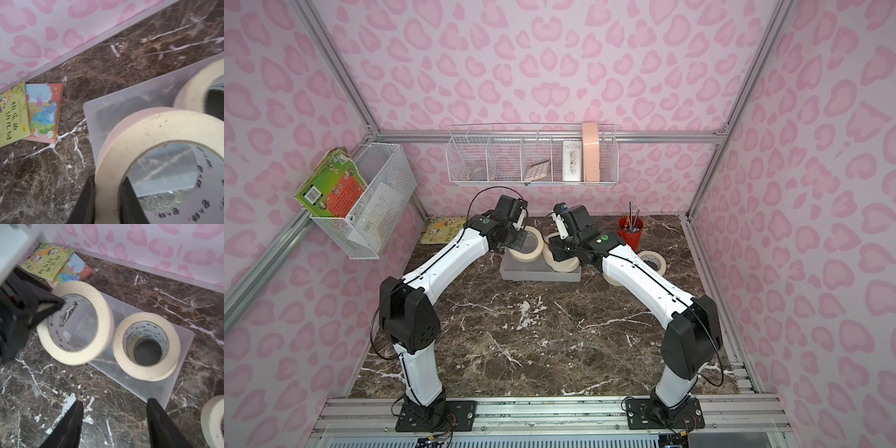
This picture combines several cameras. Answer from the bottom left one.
Prompt: From the camera's point of view, is pixel (x=120, y=356) or pixel (x=159, y=417) farther away?
Options: pixel (x=159, y=417) | pixel (x=120, y=356)
Response: pixel (x=120, y=356)

Prompt: For the log: distance between pixel (x=159, y=417) and the stacked rolls located at (x=174, y=348)?
Options: 10.3 cm | 25.1 cm | 16.1 cm
Response: 16.1 cm

Prompt: Is pixel (x=118, y=407) nearer the camera than the stacked rolls located at (x=174, y=348), or is it the reverse?
Options: pixel (x=118, y=407) | the stacked rolls located at (x=174, y=348)
Response: the stacked rolls located at (x=174, y=348)

